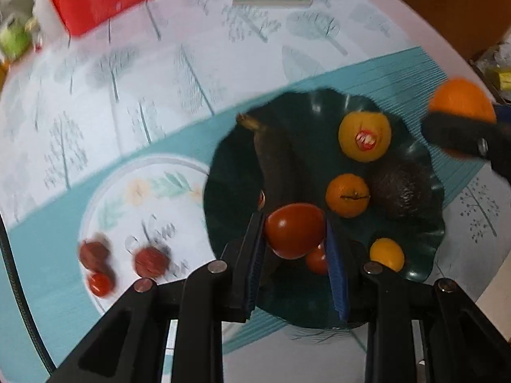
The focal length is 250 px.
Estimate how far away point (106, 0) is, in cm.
28.3
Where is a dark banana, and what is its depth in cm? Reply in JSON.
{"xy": [272, 167], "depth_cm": 21.1}
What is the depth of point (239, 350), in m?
0.17
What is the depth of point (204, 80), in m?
0.28
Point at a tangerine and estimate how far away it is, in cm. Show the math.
Location: (346, 194)
Opposite edges: (327, 187), (368, 203)
Size in pixels = √((368 − 327)² + (203 − 187)²) = 44 px
Actual size ≈ 3.8 cm
Distance from the camera = focal length × actual size ÷ size in pixels = 250 × 3.8 ÷ 44 = 21.6 cm
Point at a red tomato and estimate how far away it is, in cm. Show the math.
Location: (295, 235)
Opposite edges: (267, 240), (325, 220)
Size in pixels = √((325 − 267)² + (240 − 220)²) = 61 px
Actual size ≈ 2.7 cm
Distance from the camera = focal length × actual size ÷ size in pixels = 250 × 2.7 ÷ 61 = 11.1 cm
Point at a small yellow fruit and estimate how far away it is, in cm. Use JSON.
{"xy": [387, 252], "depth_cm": 19.3}
